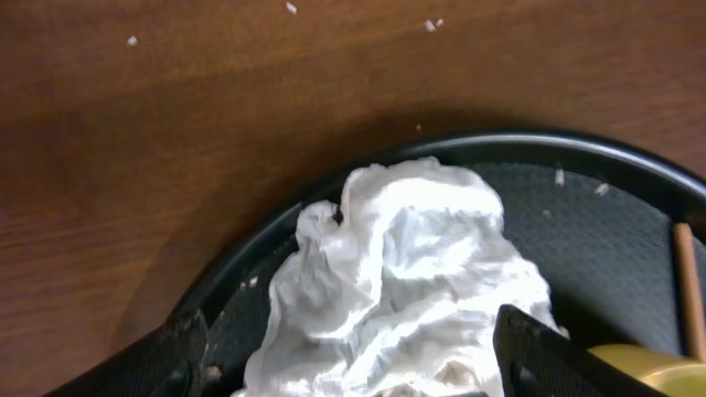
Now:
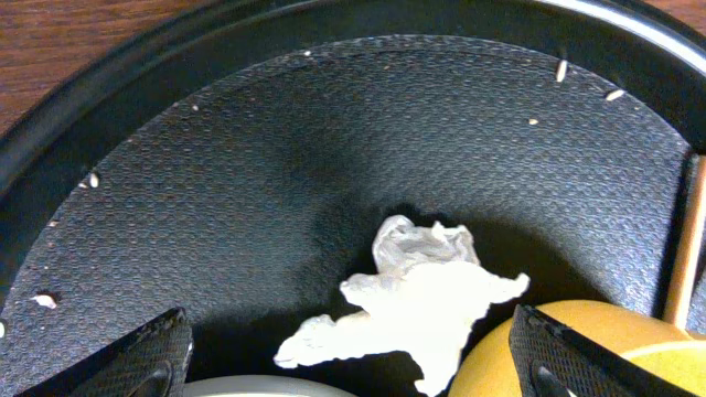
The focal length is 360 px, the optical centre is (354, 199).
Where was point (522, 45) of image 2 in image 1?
[529, 163]
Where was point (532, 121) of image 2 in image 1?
[545, 212]
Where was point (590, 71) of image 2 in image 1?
[581, 173]
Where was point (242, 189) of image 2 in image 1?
hidden
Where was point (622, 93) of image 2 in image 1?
[607, 185]
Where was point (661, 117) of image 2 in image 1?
[640, 199]
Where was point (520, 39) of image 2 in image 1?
[526, 160]
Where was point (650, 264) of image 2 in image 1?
[664, 311]
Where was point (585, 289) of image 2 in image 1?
[615, 336]
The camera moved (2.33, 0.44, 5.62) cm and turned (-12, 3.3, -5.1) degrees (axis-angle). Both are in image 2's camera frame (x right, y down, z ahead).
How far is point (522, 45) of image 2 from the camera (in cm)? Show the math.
Match in image 1: (529, 163)
Lens distortion: small
Without the rotation = (529, 163) rotated by (12, -3.3, 5.1) degrees = (516, 102)
Disparity in y = 102 − 45 = 57 px
Pixels from centre = 102 − 199 = -97 px
Depth = (focal length × move down − pixels from centre × move ahead) / disparity = (360 × 0.44 − (-97) × 5.62) / 57 = (158.4 − (-545.14)) / 57 = 703.54 / 57 = 12.3 cm
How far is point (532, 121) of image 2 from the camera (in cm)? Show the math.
Match in image 1: (545, 212)
Lens distortion: small
Without the rotation = (545, 212) rotated by (12, -3.3, 5.1) degrees = (522, 153)
Disparity in y = 153 − 121 = 32 px
Pixels from centre = 153 − 199 = -46 px
Depth = (focal length × move down − pixels from centre × move ahead) / disparity = (360 × 0.44 − (-46) × 5.62) / 32 = (158.4 − (-258.52)) / 32 = 416.92 / 32 = 13.0 cm
